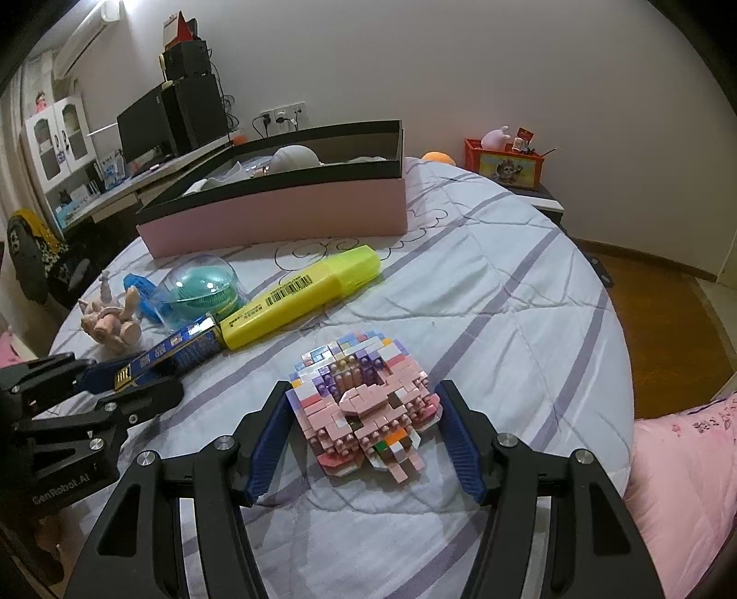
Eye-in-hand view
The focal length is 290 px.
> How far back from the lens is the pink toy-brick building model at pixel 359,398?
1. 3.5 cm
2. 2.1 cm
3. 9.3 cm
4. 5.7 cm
3
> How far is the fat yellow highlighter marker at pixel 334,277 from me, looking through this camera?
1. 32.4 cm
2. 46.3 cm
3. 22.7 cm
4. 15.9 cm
4
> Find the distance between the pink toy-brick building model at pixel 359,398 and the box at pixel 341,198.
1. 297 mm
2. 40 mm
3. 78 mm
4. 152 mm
4
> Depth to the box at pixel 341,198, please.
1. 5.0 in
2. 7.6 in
2
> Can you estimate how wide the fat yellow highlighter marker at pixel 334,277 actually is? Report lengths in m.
0.023 m.
